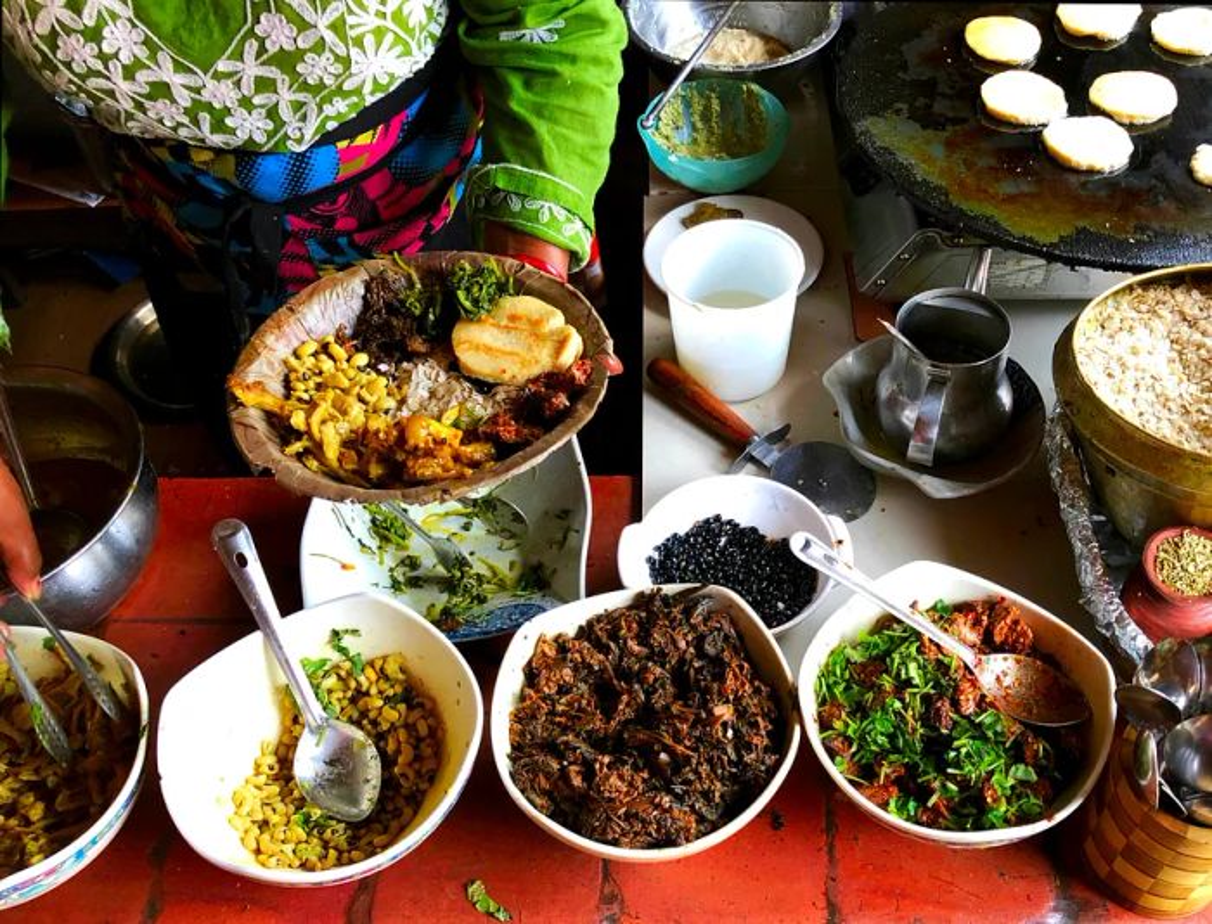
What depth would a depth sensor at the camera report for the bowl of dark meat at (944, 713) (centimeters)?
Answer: 89.2
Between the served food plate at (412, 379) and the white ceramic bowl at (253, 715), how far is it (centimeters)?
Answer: 22.1
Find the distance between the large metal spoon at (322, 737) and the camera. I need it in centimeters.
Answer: 90.6
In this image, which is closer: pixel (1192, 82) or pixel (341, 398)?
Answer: pixel (341, 398)
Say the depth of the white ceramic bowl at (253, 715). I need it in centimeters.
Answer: 92.3
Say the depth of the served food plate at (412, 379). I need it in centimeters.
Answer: 95.4
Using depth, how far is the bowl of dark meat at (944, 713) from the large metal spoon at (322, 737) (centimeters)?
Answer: 35.6
